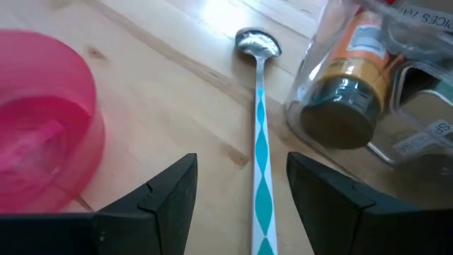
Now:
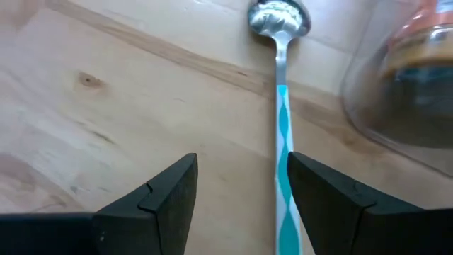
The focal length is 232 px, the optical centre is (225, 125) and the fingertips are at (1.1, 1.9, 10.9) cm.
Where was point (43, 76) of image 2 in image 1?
[60, 41]
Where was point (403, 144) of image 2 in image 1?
[325, 146]
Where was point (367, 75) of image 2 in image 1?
[304, 89]
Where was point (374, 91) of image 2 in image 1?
[306, 99]
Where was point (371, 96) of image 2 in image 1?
[305, 104]
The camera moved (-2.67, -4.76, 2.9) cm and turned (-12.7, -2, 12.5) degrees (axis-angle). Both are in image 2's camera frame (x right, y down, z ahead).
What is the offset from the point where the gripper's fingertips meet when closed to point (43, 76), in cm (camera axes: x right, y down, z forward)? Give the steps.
Match in image 1: (60, 41)
Lens distortion: small
With the camera's turn undone = (60, 41) rotated by (12.7, 2, -12.5) degrees = (37, 22)
Parallax in y = 22 - 76 = -54 px
Pixels from centre = 22 - 125 = -103 px
Depth = (focal length * move down - pixels from centre * move ahead) / parallax = (232 * (-4.76) - (-103) * 2.9) / (-54) = (-1104.32 - (-298.7)) / (-54) = -805.62 / (-54) = 14.9 cm
Right of the camera ≈ -11.9 cm
Down from the camera ≈ -3.2 cm
From the fingertips = (right, down, depth) - fingertips = (-11.9, -3.2, 14.9) - (1.1, 1.9, 10.9) = (-13.0, -5.1, 4.0) cm
If I closed now, would that point be between the fingertips? no
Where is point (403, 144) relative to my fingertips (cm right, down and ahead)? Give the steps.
Match in image 1: (325, 146)
Lens distortion: small
With the camera's turn undone = (325, 146) rotated by (12.7, 2, -12.5) degrees = (333, 71)
Parallax in y = 71 - 144 = -73 px
Pixels from centre = 71 - 125 = -54 px
Depth = (focal length * move down - pixels from centre * move ahead) / parallax = (232 * (-4.76) - (-54) * 2.9) / (-73) = (-1104.32 - (-156.6)) / (-73) = -947.72 / (-73) = 13.0 cm
Right of the camera ≈ 10.2 cm
Down from the camera ≈ 1.0 cm
From the fingertips = (right, down, depth) - fingertips = (10.2, 1.0, 13.0) - (1.1, 1.9, 10.9) = (9.1, -0.9, 2.1) cm
If I closed now, would that point be between the fingertips? no
